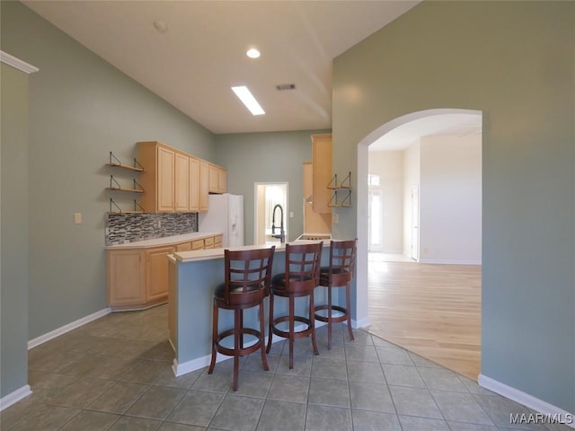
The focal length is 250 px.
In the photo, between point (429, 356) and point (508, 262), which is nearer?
point (508, 262)

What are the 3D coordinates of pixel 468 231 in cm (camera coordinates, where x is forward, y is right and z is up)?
(628, 452, -39)

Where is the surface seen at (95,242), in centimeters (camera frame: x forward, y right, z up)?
(325, -248, -35)

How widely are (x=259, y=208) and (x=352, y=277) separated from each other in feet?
14.6

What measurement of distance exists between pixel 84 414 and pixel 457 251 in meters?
7.32

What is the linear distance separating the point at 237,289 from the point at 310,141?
16.2 feet

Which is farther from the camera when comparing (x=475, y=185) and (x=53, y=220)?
(x=475, y=185)

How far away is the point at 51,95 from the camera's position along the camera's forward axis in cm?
273

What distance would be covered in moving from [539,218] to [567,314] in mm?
627

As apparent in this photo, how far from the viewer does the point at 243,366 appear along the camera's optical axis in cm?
224

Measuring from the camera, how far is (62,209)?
9.36 ft

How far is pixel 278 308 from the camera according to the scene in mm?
2713

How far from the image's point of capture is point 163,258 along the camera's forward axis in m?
3.76

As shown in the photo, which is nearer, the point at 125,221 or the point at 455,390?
the point at 455,390

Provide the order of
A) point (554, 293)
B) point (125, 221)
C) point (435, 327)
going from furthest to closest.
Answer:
point (125, 221) → point (435, 327) → point (554, 293)

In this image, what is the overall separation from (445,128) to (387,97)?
4095 millimetres

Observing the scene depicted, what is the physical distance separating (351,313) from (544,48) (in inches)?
112

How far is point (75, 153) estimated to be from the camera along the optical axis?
3.00 metres

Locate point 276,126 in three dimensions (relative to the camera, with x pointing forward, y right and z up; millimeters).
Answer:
(5988, -267, 2128)

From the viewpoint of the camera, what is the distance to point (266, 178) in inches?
253

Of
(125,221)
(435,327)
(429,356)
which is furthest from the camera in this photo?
(125,221)

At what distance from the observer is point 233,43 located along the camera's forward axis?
120 inches

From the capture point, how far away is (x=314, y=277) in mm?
2398
